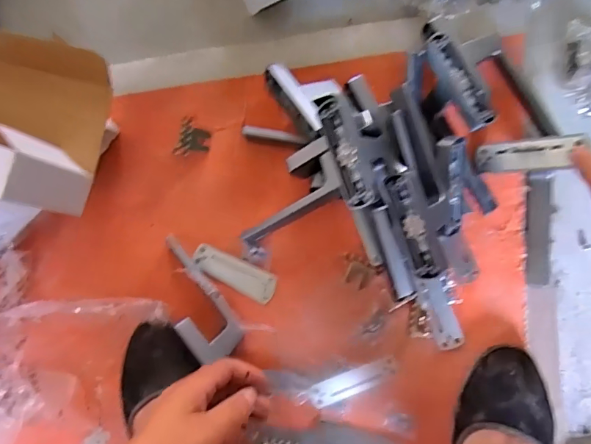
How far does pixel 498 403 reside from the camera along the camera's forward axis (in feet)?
1.408

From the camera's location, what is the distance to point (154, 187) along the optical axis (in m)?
0.500

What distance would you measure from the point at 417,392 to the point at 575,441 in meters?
0.179

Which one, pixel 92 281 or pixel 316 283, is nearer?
pixel 316 283

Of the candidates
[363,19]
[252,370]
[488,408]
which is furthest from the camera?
[363,19]

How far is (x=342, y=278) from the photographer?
478 mm

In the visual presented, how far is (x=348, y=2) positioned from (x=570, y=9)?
0.227m

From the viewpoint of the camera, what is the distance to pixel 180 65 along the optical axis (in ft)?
1.697

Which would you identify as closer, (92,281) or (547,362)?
(547,362)

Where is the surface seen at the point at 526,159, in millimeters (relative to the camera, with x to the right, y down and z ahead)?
(230, -62, 438)

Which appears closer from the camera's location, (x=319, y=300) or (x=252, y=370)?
(x=252, y=370)

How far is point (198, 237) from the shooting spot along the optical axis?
1.624 feet

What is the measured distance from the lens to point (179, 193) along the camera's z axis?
1.643ft

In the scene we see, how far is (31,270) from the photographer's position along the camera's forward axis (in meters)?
0.503

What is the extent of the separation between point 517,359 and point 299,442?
0.244m

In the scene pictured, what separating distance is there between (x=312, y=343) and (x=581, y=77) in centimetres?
39.3

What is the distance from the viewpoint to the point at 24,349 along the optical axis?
1.673ft

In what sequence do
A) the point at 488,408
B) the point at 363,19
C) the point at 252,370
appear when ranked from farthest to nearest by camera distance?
the point at 363,19
the point at 488,408
the point at 252,370

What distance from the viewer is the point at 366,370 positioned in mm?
470

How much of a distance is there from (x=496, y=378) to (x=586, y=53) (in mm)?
336

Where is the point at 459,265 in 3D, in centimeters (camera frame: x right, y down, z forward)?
(17.4, 4.6, 46.6)

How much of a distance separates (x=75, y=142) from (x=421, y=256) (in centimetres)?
35.3

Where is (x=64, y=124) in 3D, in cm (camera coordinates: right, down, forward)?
(-23.6, -10.0, 45.3)
